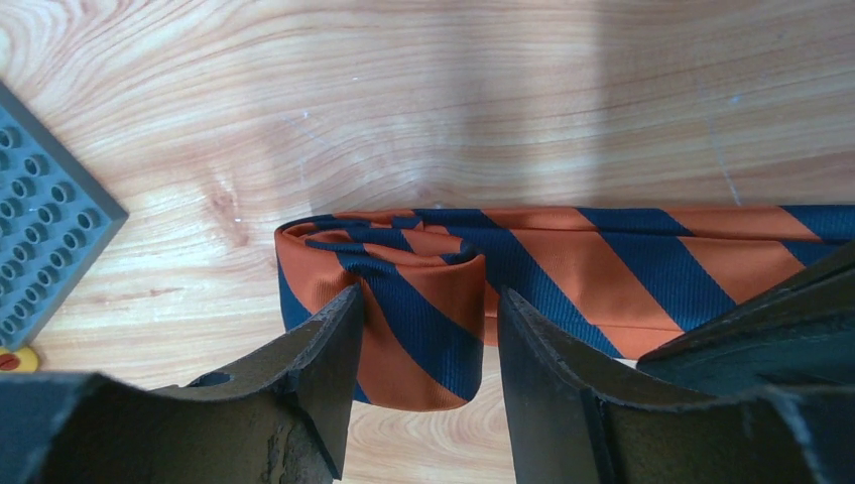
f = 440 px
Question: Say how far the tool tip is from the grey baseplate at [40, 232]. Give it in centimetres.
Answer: approx. 19.8 centimetres

